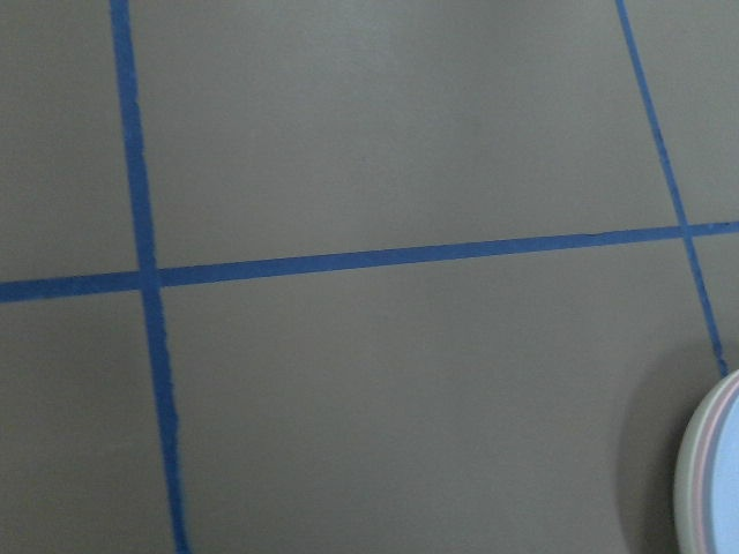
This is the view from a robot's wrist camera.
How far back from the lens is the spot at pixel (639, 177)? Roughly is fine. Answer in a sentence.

It's 42 cm away.

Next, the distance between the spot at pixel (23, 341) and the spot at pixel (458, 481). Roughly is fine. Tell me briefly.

Around 25 cm.

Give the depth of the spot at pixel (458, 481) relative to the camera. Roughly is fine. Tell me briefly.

Roughly 32 cm from the viewpoint.

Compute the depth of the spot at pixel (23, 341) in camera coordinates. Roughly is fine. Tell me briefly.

Somewhere near 26 cm.

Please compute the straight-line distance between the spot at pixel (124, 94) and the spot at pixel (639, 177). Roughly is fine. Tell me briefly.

Looks like 37 cm.

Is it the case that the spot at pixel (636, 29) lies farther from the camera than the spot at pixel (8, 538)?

yes

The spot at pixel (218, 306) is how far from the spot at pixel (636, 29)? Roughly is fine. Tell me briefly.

Looks like 42 cm.

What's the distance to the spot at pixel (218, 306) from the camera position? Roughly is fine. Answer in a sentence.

The camera is 30 cm from the spot at pixel (218, 306).

